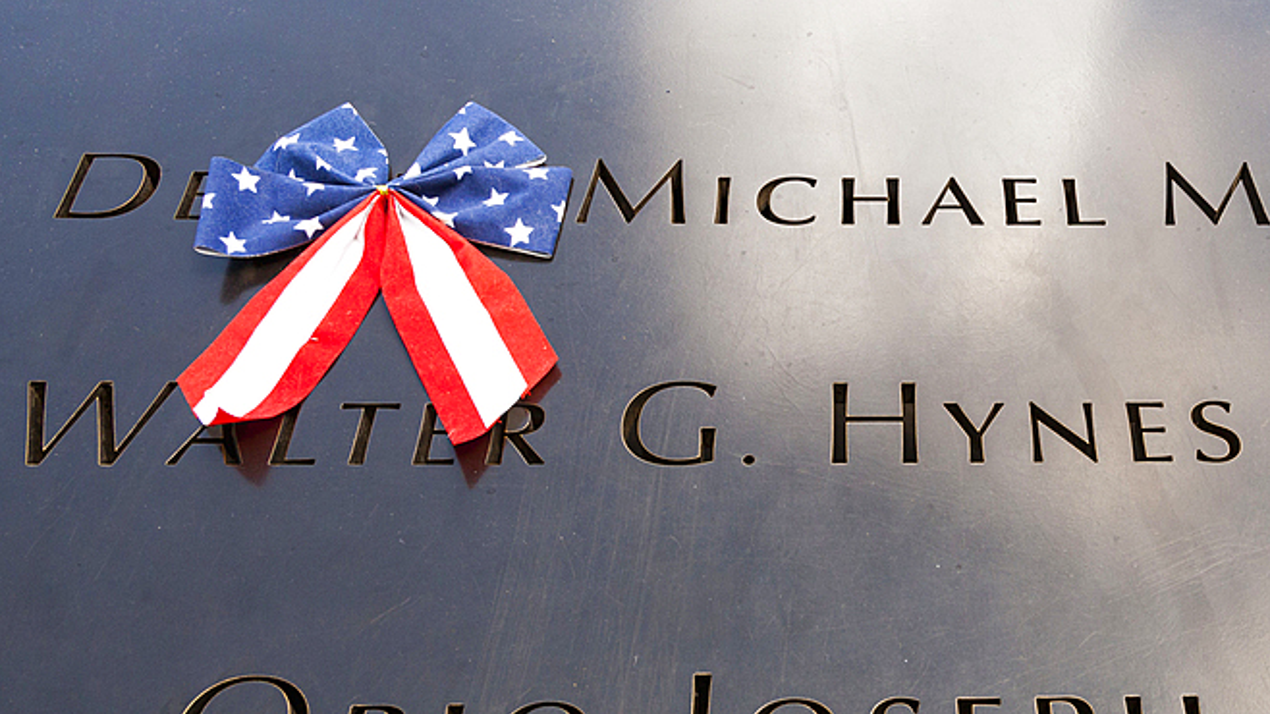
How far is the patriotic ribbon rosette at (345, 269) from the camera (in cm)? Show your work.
Opposite edges: (196, 247), (553, 247)
Real span ≈ 12.1 cm
Span in the image = 553 - 196 = 357 px
Focal length ≈ 2570 px
Depth = focal length × real span / span in the image = 2570 × 12.1 / 357 = 87.1 cm
